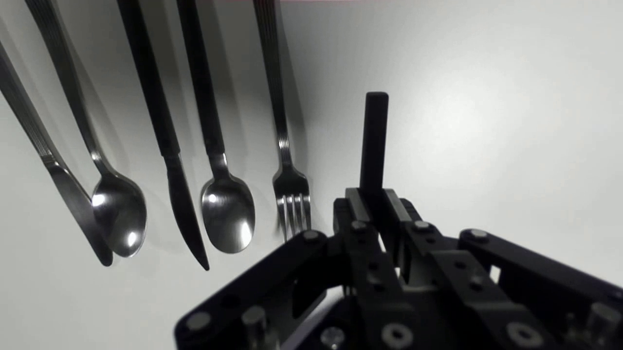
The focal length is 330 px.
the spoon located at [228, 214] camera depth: 24.6 cm
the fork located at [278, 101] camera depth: 22.7 cm
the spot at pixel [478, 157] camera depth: 24.5 cm
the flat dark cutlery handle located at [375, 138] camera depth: 15.7 cm
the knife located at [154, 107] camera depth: 22.5 cm
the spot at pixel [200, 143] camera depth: 24.0 cm
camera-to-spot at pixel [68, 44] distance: 21.3 cm
